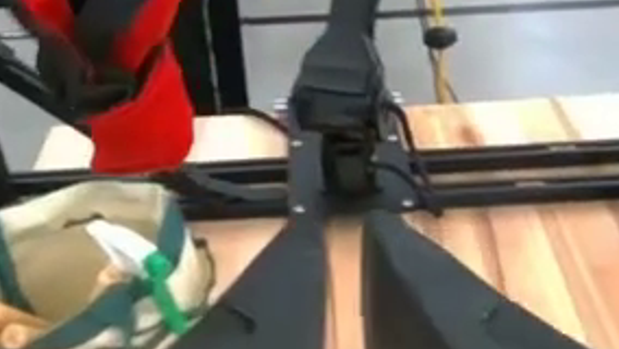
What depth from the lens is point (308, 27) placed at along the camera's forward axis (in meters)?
2.796

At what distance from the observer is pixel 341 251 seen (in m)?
0.686

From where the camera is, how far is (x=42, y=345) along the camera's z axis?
1.507 ft

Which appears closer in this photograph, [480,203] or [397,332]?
[397,332]

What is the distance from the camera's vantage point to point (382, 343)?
0.323 feet

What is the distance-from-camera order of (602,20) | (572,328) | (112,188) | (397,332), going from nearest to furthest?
(397,332) → (112,188) → (572,328) → (602,20)

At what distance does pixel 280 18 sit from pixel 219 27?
156.3 centimetres

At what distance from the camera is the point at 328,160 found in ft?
2.302

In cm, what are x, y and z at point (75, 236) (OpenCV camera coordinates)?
(-17.7, 4.6, 52.8)

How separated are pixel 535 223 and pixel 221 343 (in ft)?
2.239

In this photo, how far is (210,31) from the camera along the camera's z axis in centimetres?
128.7

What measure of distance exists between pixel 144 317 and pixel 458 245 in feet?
1.069

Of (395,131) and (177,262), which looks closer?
(177,262)

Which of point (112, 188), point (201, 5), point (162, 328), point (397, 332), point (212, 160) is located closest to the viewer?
point (397, 332)

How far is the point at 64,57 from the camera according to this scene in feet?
0.895

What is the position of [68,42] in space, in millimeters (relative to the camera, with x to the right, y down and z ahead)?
(-93, -51, 264)

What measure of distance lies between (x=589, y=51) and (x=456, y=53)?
1.564 ft

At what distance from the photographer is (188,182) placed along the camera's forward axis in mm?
695

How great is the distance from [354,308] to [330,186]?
0.135 metres

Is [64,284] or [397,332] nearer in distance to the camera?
[397,332]

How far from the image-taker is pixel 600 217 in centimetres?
71.0

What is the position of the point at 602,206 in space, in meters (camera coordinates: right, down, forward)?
(0.291, 0.030, 0.720)

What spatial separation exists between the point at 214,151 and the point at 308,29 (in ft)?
6.751
